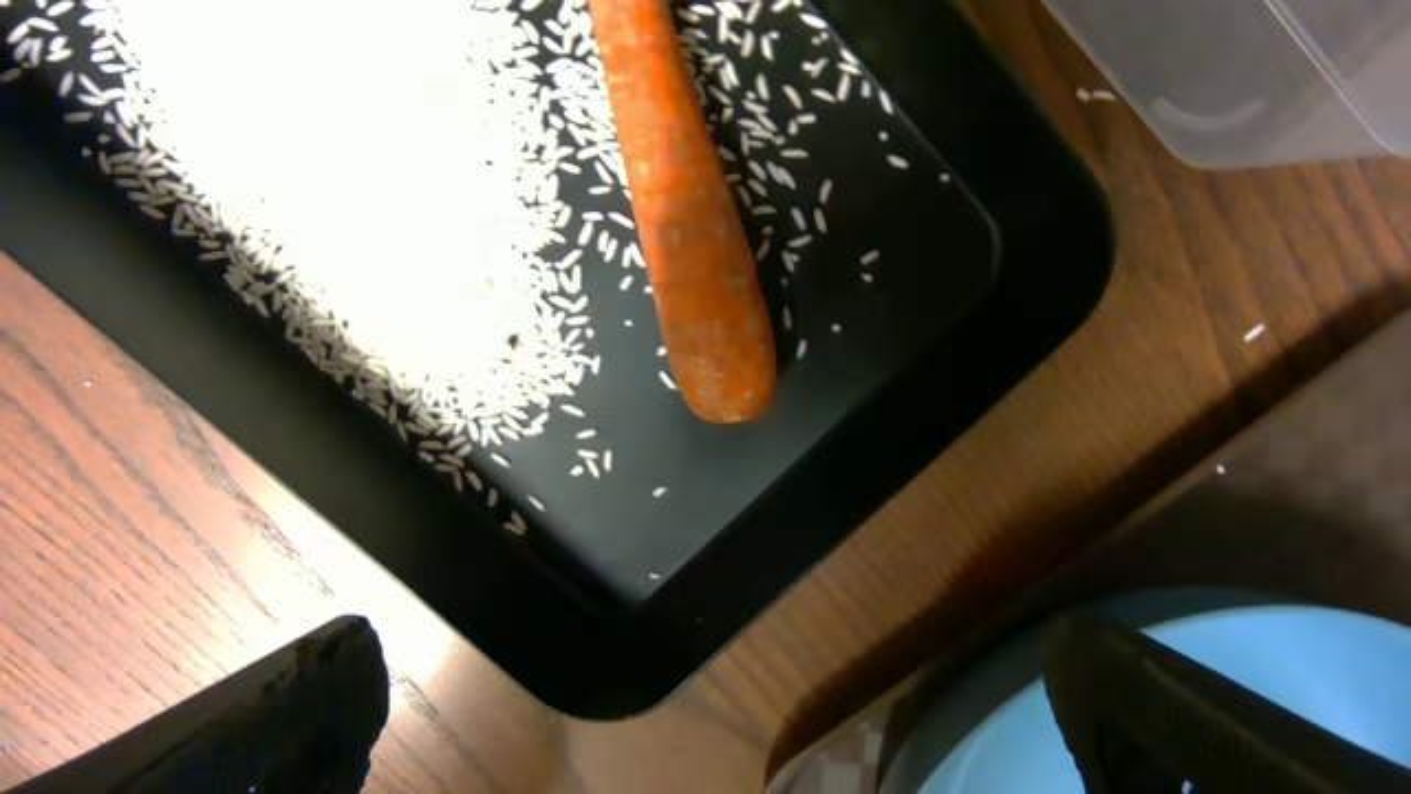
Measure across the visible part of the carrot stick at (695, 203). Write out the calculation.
Real size ≈ 2.4 cm
Opposite edges: (635, 218), (730, 195)
Size in pixels = √((730 − 635)² + (218 − 195)²) = 98 px
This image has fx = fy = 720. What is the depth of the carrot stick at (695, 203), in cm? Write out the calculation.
Distance from the camera = focal length × real size / size in pixels = 720 × 2.4 / 98 = 17.6 cm
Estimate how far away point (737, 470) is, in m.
0.214
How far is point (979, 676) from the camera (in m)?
0.211
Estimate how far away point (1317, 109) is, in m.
0.164
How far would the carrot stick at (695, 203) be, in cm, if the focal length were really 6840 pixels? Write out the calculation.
Distance from the camera = focal length × real size / size in pixels = 6840 × 2.4 / 98 = 167.5 cm
